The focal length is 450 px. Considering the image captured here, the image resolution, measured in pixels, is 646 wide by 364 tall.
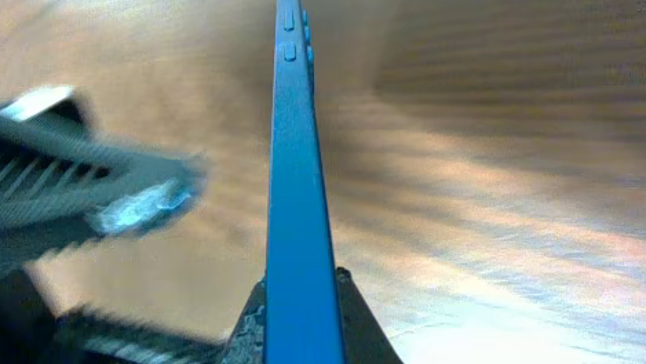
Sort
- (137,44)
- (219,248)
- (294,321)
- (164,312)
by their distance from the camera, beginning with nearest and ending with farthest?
(294,321) < (219,248) < (164,312) < (137,44)

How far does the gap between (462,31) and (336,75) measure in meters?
0.071

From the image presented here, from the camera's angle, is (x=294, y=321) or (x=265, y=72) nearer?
(x=294, y=321)

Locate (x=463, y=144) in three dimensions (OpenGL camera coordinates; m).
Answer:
(0.063, 0.017, -0.206)

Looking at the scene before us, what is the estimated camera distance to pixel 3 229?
0.242 ft

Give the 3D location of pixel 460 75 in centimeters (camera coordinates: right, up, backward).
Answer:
(6.4, 5.0, -21.0)

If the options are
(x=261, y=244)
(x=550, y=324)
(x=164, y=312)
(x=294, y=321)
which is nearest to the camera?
(x=294, y=321)

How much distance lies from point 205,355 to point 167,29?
0.296 m

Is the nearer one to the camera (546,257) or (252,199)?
(546,257)

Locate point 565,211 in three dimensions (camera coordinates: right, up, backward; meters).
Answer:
(0.093, -0.011, -0.180)

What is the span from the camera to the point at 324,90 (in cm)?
25.4

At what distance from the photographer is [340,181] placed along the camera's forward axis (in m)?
0.242

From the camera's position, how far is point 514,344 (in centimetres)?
18.6

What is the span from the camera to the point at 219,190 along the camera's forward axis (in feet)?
0.976

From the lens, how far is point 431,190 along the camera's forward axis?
212mm

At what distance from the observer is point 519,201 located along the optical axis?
0.623ft

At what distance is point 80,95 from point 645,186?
46.2 centimetres

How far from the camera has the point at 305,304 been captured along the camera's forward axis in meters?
0.069

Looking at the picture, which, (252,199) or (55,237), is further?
(252,199)

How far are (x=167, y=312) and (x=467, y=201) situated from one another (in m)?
0.224

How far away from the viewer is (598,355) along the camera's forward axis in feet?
0.559

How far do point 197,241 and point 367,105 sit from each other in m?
0.152

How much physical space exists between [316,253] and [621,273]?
144mm
